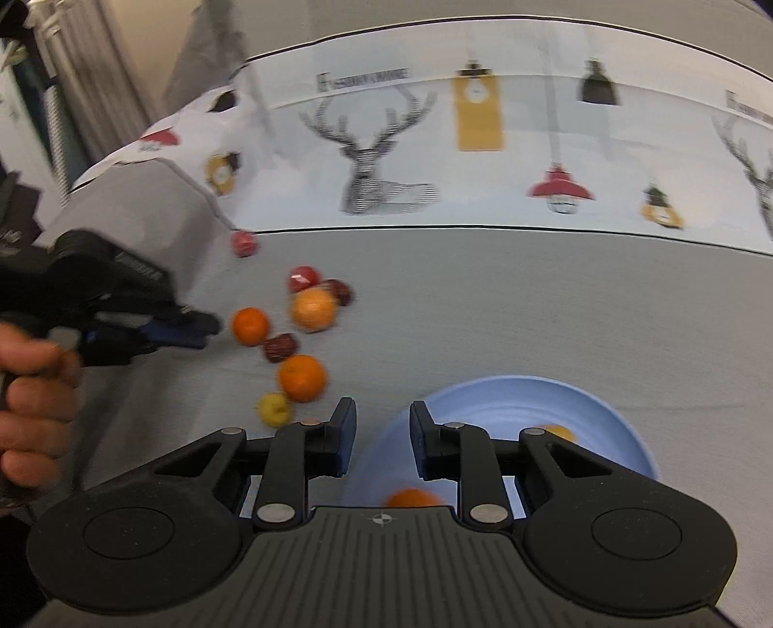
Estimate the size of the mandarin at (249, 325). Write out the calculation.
Real span: about 3.7 cm
Endpoints: (244, 308), (257, 346)
Span in pixels = sqrt((257 - 244)^2 + (346 - 308)^2) = 40 px
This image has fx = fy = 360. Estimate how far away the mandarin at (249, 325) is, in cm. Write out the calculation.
Depth = focal length * real span / span in pixels = 360 * 3.7 / 40 = 33.3 cm
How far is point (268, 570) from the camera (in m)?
0.043
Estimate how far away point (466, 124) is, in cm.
41.1
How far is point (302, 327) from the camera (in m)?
0.320
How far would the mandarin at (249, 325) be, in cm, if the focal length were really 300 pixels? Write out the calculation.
Depth = focal length * real span / span in pixels = 300 * 3.7 / 40 = 27.8 cm
